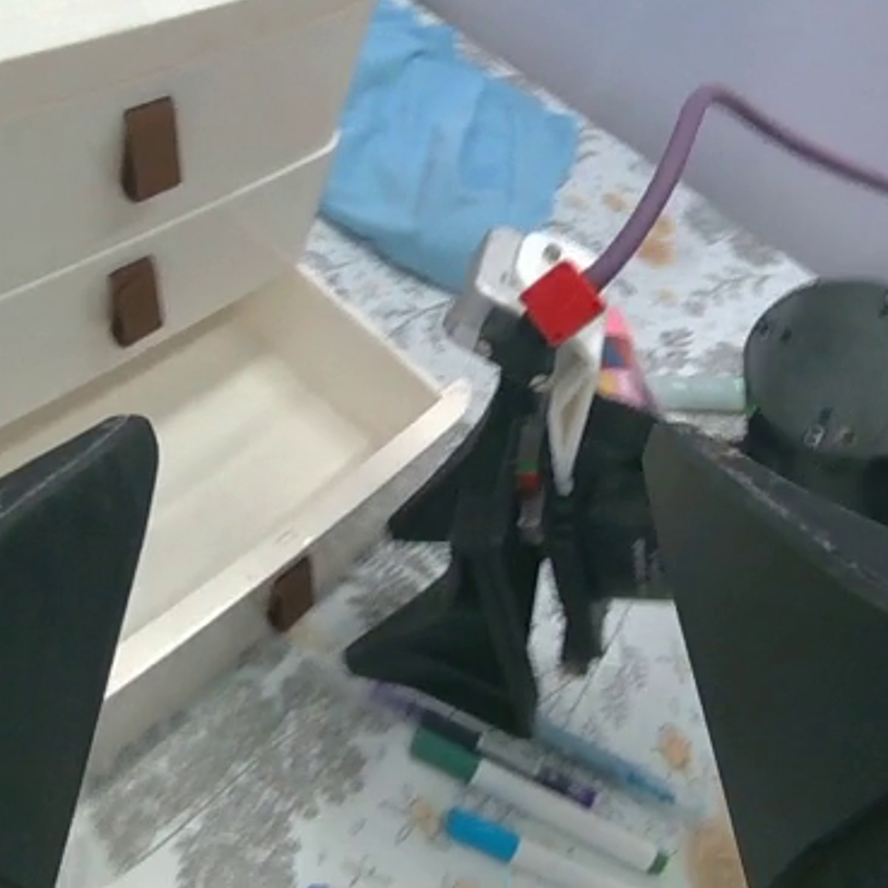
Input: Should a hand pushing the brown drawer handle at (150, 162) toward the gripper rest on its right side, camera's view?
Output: no
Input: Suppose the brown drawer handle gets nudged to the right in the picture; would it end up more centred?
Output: yes
